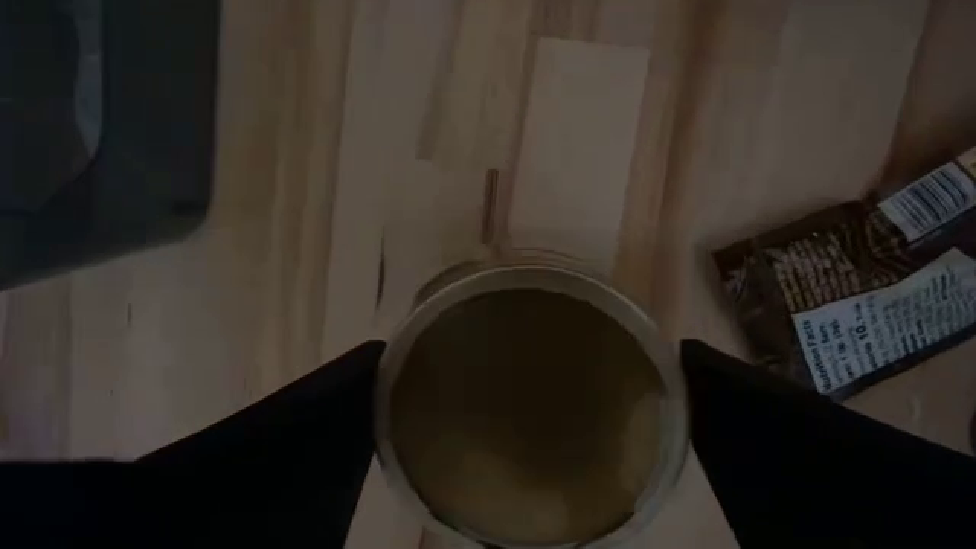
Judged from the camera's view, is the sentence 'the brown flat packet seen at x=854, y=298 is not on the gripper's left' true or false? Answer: true
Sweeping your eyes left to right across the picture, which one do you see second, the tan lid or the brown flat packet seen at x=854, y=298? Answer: the brown flat packet
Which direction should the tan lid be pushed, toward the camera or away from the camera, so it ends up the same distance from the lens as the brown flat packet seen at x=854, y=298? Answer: away from the camera
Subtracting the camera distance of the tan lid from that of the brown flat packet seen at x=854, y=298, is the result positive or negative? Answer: positive
